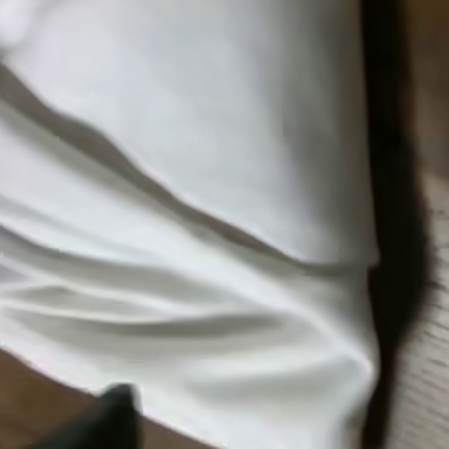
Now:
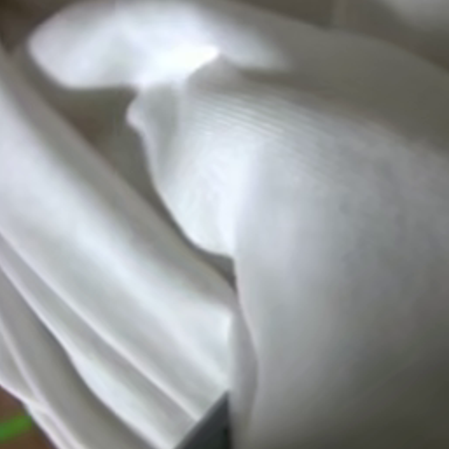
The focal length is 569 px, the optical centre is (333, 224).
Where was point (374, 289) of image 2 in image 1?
[152, 111]
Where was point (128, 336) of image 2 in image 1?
[32, 213]
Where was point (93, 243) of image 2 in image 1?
out of view
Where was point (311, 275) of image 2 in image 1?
[121, 116]
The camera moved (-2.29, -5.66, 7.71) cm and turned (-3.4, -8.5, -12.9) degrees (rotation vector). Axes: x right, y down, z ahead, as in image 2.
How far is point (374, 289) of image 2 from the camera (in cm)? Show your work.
Match in image 1: (152, 111)
Lens distortion: small
With the camera's turn undone = (152, 111) rotated by (3.4, 8.5, 12.9) degrees = (271, 52)
Disparity in y = 52 - 289 = -237 px
Pixels from centre = 52 - 224 = -172 px
Depth = (focal length * move down - pixels from centre * move ahead) / disparity = (569 * (-5.66) - (-172) * 7.71) / (-237) = (-3220.54 - (-1326.12)) / (-237) = -1894.42 / (-237) = 8.0 cm
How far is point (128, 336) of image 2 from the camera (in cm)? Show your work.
Match in image 1: (32, 213)
Lens distortion: small
With the camera's turn undone = (32, 213) rotated by (3.4, 8.5, 12.9) degrees = (144, 127)
Disparity in y = 127 - 336 = -209 px
Pixels from centre = 127 - 224 = -97 px
Depth = (focal length * move down - pixels from centre * move ahead) / disparity = (569 * (-5.66) - (-97) * 7.71) / (-209) = (-3220.54 - (-747.87)) / (-209) = -2472.67 / (-209) = 11.8 cm
